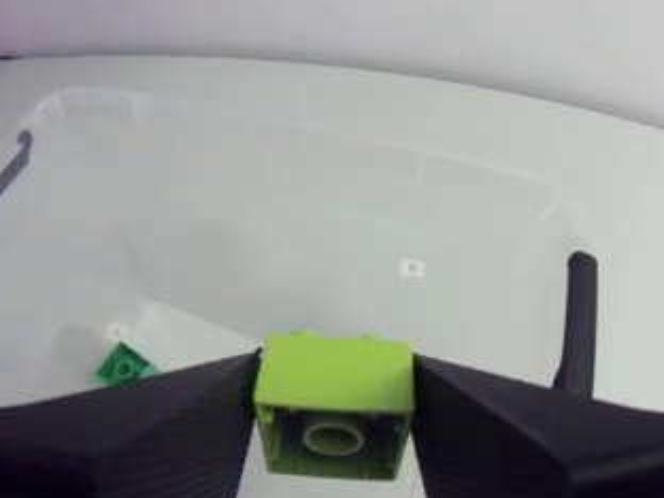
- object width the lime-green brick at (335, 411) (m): 0.039
